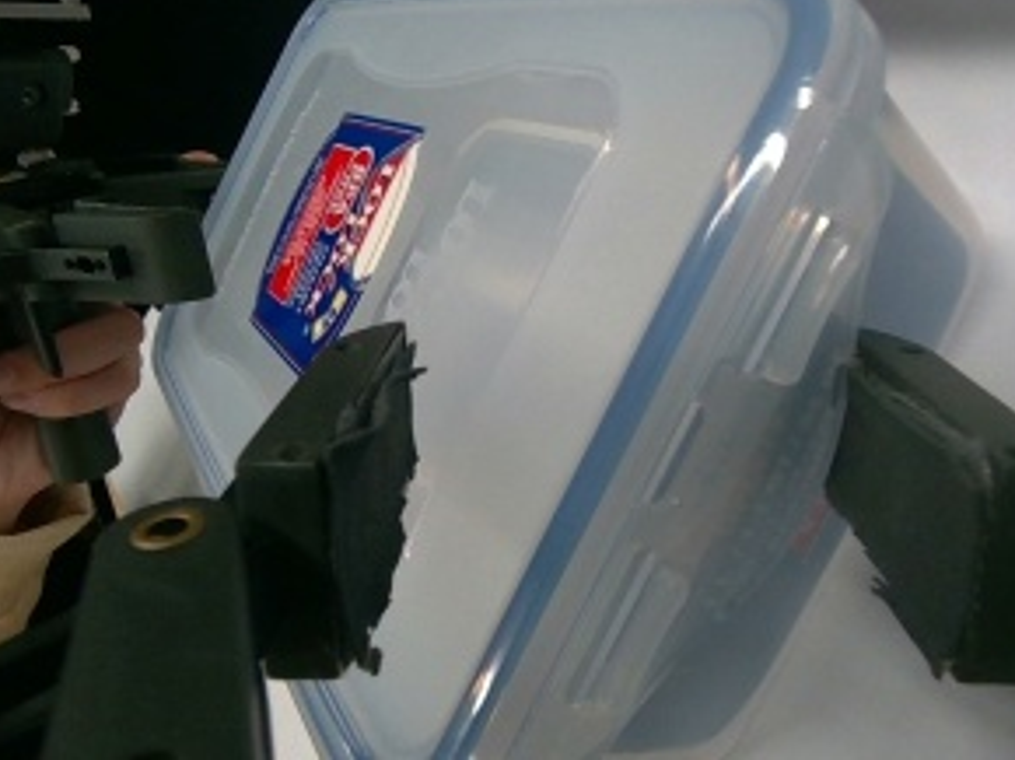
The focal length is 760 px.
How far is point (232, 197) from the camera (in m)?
0.213
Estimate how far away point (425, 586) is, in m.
0.097
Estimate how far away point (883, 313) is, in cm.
12.4
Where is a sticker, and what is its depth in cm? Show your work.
Position in the image: (337, 236)
Opposite edges: (275, 349), (390, 120)
Apparent size = √((390 - 275)² + (349 - 120)²) = 256 px
Real size ≈ 5.3 cm
Depth = focal length · real size / apparent size = 760 · 5.3 / 256 = 15.7 cm
